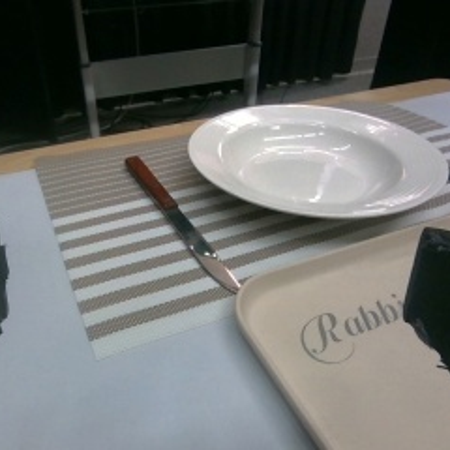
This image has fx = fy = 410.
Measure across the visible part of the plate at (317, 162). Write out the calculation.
Actual span ≈ 20.6 cm
Opposite edges: (192, 161), (445, 161)
Span in pixels = 445 - 192 = 253 px
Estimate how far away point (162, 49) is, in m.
2.007
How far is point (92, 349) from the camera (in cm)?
23.5
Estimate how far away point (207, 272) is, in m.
0.283
